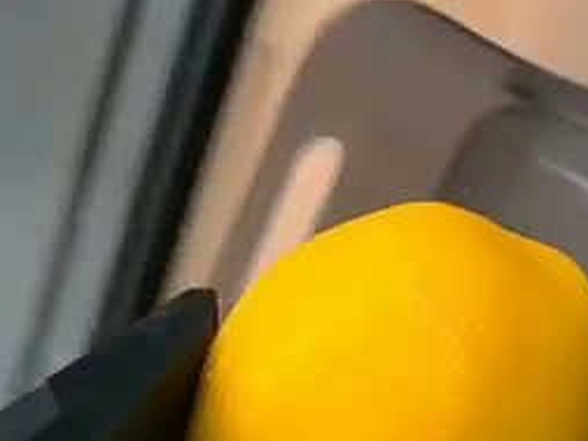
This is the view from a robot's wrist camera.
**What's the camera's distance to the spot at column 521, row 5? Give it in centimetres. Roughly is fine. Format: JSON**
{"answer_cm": 23}

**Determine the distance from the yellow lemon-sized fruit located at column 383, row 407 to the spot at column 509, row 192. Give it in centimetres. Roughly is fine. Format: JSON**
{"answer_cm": 17}

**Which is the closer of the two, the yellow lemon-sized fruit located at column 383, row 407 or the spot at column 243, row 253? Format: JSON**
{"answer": "yellow lemon-sized fruit located at column 383, row 407"}

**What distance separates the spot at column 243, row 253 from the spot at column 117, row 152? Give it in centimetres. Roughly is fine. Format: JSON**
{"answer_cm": 152}

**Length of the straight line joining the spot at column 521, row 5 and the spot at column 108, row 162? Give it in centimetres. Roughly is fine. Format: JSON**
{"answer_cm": 154}

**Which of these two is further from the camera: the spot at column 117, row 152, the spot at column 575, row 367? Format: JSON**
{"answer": "spot at column 117, row 152"}

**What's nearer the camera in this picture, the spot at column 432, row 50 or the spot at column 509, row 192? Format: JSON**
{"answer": "spot at column 432, row 50"}

